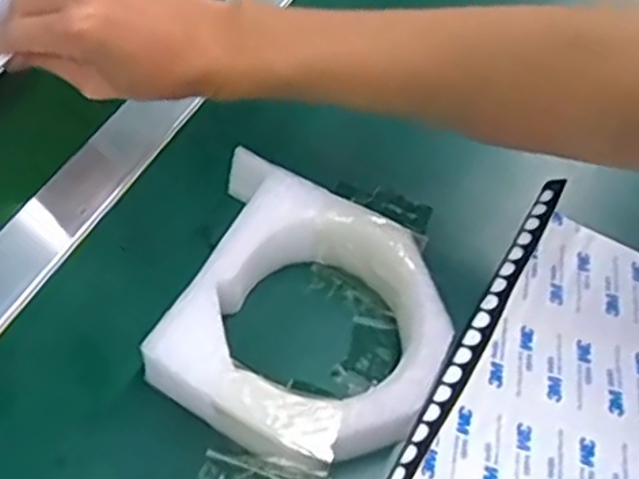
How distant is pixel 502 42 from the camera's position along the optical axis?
0.364 meters

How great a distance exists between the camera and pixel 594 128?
366mm

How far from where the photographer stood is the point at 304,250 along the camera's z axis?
0.427 meters

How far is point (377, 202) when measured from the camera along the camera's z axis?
1.529ft

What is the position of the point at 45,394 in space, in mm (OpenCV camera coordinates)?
(-128, 72, 365)

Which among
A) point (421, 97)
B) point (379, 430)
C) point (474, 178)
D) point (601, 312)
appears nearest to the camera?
point (379, 430)

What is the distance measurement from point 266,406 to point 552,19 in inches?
8.25

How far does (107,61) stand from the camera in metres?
0.387

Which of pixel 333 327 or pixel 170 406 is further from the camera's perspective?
pixel 333 327

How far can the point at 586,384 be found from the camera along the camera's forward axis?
16.26 inches

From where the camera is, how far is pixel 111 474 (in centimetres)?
35.2

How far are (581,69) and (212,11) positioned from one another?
181mm

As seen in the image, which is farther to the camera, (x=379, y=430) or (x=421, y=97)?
(x=421, y=97)

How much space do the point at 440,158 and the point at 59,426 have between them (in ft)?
0.935

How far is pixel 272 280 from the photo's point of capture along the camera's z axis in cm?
42.4

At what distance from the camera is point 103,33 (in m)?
0.373

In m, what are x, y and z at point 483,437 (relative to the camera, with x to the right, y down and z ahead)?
(0.073, 0.088, 0.389)

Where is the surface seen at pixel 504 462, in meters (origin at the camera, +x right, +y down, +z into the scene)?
(0.080, 0.097, 0.384)

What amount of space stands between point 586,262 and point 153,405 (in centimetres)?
24.4

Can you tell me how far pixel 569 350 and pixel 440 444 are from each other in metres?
0.089

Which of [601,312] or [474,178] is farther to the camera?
[474,178]

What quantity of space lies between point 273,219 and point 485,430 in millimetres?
138

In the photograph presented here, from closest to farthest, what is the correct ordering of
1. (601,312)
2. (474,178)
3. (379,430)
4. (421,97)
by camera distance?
(379,430) < (421,97) < (601,312) < (474,178)
